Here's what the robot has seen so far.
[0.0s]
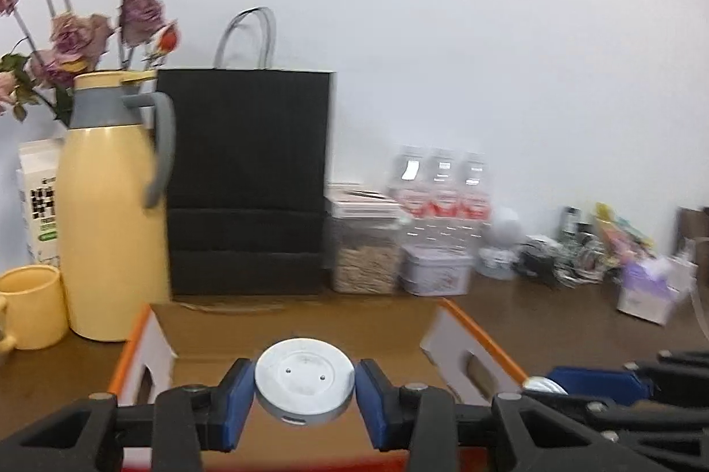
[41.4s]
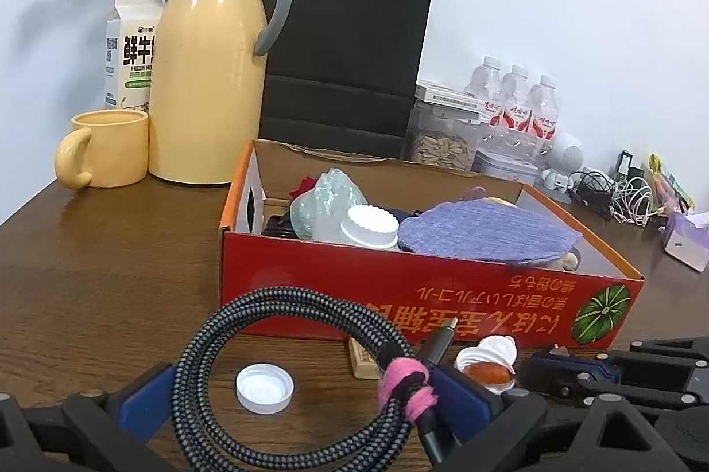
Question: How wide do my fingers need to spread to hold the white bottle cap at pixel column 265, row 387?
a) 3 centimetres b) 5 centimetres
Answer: a

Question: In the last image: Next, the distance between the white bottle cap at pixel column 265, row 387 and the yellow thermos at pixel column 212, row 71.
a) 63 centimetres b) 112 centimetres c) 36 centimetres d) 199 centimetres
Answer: c

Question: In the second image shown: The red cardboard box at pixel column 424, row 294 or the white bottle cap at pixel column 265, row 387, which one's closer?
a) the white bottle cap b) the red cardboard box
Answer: a

